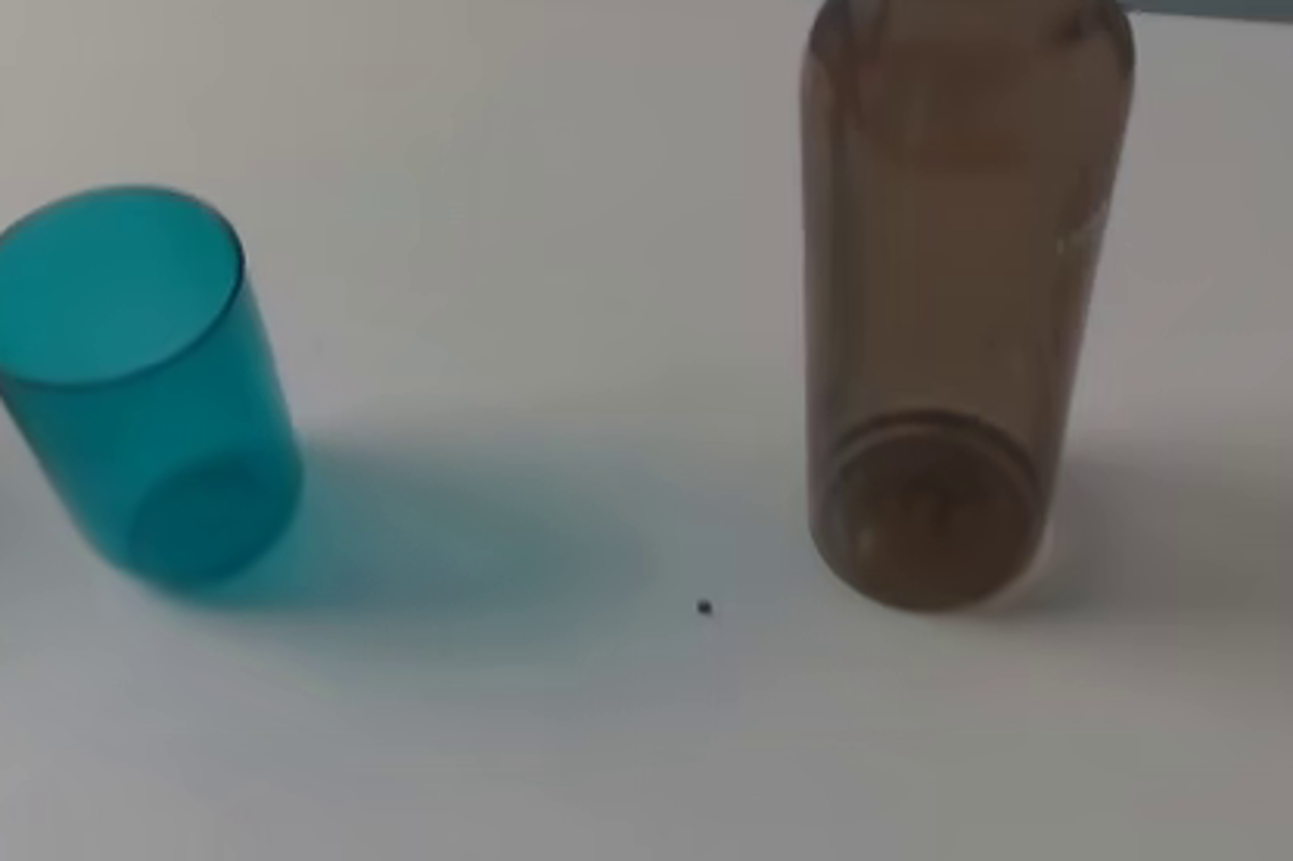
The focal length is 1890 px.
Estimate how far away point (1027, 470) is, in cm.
39.5
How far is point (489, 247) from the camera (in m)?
0.520
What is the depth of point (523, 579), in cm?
44.8
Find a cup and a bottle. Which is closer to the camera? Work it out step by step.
Cup: at (104, 312), depth ~ 44.1 cm
Bottle: at (927, 405), depth ~ 37.2 cm
Depths: 37.2 < 44.1
Closer: bottle
